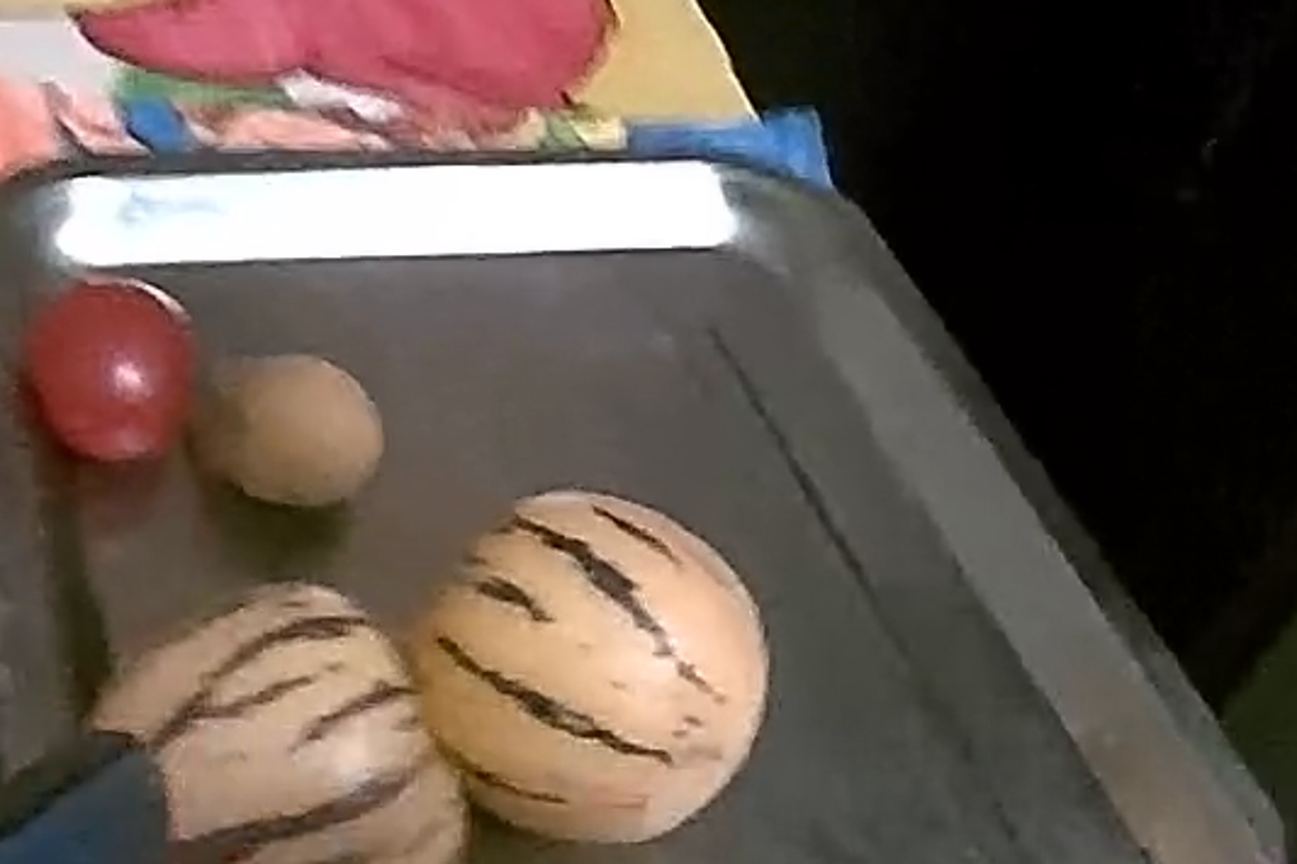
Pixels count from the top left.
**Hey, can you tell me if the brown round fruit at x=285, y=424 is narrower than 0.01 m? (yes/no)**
No.

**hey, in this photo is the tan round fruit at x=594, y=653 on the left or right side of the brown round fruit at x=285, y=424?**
right

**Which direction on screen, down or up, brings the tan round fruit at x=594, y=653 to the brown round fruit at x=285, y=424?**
up

